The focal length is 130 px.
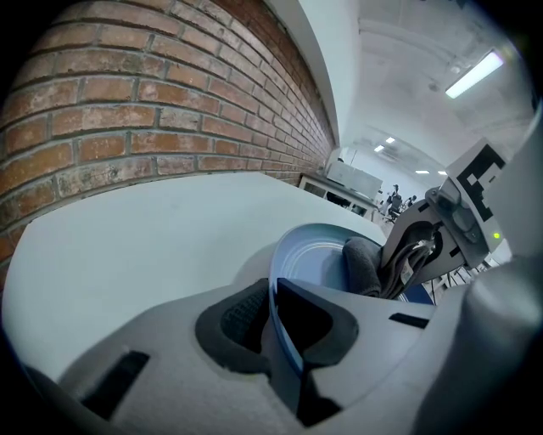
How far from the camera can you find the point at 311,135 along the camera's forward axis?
105.4cm

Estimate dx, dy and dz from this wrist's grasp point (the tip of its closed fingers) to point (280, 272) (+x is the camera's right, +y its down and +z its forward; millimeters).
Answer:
(2, 8, 25)

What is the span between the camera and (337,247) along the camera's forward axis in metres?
0.196

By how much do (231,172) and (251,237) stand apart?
1.248 feet

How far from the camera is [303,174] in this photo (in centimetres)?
128.0

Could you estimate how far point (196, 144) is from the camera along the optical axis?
1.027 ft

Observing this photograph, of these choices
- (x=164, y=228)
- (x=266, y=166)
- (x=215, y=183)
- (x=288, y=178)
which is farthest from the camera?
(x=288, y=178)

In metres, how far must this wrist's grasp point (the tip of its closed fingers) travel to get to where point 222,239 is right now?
0.102

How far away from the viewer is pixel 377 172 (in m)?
3.348

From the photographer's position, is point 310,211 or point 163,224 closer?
point 163,224

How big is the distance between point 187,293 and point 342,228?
0.776 feet

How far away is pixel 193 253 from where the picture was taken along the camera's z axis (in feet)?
0.449

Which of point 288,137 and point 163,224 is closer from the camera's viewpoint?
point 163,224

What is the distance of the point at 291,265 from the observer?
0.147 m

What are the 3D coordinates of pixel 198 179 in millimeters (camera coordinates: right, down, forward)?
(-213, -109, 338)

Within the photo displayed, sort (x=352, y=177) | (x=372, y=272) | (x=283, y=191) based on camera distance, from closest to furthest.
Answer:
(x=372, y=272) < (x=283, y=191) < (x=352, y=177)

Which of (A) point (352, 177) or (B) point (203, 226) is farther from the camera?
(A) point (352, 177)

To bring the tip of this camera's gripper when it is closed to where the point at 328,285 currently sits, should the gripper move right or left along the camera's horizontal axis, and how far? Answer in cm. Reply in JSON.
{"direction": "right", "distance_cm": 6.5}

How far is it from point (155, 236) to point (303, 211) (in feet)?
1.035

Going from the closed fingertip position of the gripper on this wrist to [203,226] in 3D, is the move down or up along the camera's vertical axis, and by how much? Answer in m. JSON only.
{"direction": "up", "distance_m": 0.039}

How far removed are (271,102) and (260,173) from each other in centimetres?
33.7

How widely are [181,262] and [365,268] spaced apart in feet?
0.723

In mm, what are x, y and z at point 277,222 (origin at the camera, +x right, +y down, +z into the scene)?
(11, 10, 253)

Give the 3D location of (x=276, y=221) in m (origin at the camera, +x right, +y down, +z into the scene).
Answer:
(0.009, 0.009, 0.254)

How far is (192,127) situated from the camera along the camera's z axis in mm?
275

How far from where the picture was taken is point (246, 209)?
263 millimetres

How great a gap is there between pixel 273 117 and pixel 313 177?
0.834 meters
